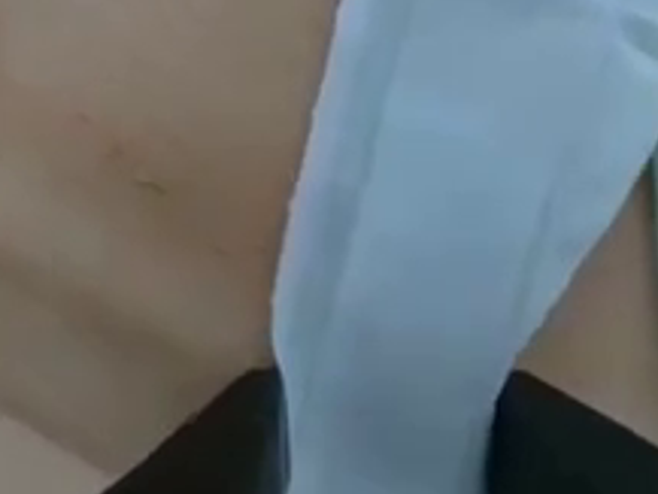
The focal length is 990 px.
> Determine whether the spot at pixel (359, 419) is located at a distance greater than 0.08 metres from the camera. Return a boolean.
True
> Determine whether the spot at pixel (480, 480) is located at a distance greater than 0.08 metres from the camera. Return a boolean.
True
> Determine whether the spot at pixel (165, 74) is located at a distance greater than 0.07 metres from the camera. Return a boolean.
True
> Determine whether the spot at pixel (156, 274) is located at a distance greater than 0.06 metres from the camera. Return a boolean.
True
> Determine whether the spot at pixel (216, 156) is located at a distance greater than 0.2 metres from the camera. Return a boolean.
False
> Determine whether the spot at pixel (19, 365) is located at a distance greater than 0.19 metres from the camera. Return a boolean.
False
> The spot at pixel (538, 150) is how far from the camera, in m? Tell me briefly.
About 0.097 metres from the camera.
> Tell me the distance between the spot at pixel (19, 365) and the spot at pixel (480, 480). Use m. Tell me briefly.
Straight line: 0.052 metres.
